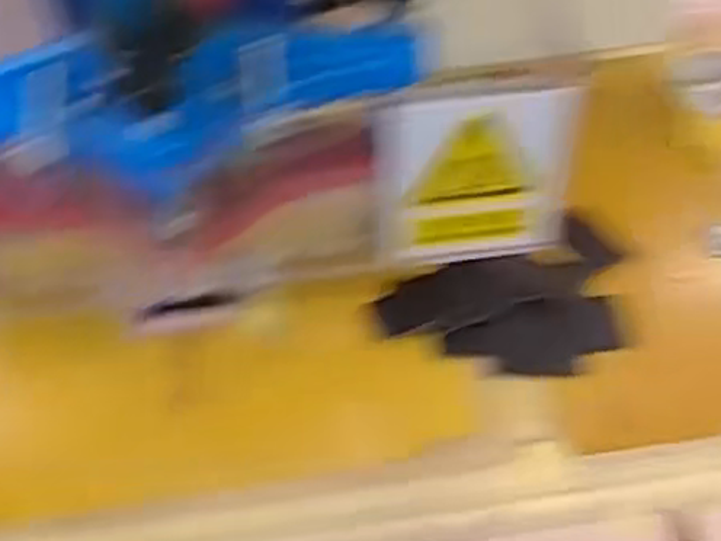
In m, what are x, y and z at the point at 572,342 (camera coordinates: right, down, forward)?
(0.117, 0.040, 0.549)

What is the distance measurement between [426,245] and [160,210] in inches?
5.27

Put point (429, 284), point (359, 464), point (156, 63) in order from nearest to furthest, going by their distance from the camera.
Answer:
point (156, 63), point (359, 464), point (429, 284)

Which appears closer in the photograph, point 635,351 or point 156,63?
point 156,63

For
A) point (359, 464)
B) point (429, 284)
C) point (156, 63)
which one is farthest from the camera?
point (429, 284)

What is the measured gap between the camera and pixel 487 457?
51.3cm

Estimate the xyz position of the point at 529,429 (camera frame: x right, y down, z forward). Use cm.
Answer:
(8.8, 8.2, 51.5)

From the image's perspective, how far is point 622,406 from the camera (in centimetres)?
52.9

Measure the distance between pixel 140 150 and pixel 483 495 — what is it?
9.37 inches

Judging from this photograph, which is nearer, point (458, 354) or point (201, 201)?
point (201, 201)

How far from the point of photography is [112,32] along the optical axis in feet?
1.504

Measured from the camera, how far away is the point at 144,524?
509 millimetres

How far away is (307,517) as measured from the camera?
514mm

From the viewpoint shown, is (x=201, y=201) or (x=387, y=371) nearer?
(x=201, y=201)

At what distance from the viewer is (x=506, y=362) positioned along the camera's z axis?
54.0 centimetres

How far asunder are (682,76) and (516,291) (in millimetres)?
249

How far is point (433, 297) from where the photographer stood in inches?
22.48

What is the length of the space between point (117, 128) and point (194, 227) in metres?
0.058

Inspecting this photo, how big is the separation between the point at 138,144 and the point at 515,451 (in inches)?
9.50

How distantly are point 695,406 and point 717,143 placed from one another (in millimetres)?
235

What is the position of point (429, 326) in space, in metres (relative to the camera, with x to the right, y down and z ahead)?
(0.039, 0.031, 0.560)

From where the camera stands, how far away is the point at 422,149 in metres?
0.466

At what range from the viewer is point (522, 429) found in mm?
515
